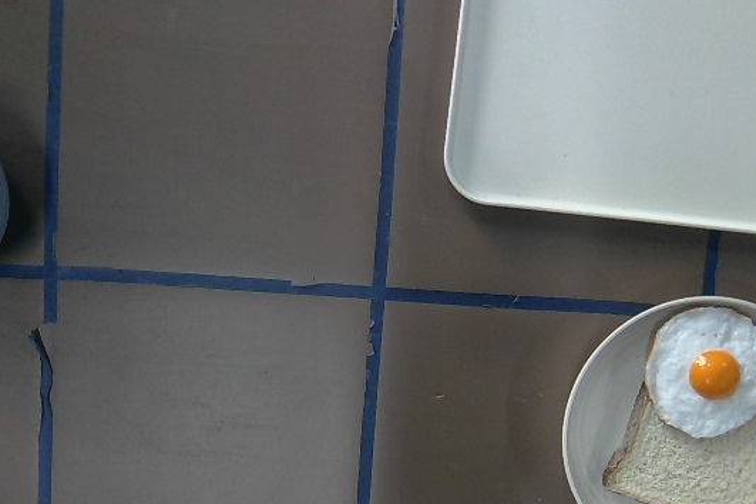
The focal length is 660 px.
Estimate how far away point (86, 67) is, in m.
0.467
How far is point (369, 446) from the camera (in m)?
0.492
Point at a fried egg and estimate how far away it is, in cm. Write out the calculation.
Location: (712, 362)
Opposite edges: (681, 429), (739, 313)
Apparent size = sqrt((739 - 681)^2 + (429 - 313)^2) = 130 px
True size: about 9.0 cm
Distance from the camera = focal length * true size / apparent size = 660 * 9.0 / 130 = 45.7 cm
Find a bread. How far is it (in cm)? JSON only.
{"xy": [706, 480], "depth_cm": 47.2}
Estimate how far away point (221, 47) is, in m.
0.465
